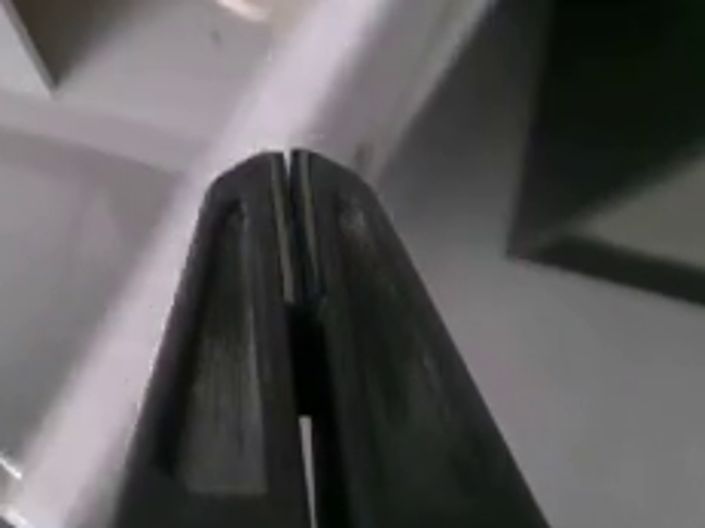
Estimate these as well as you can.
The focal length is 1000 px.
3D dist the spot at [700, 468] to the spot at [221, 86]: 63.3 cm
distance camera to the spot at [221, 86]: 89.7 cm
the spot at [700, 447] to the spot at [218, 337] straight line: 107.6 cm
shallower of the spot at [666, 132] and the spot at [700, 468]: the spot at [666, 132]
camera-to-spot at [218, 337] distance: 9.8 cm
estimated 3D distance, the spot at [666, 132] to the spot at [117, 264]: 56.9 cm
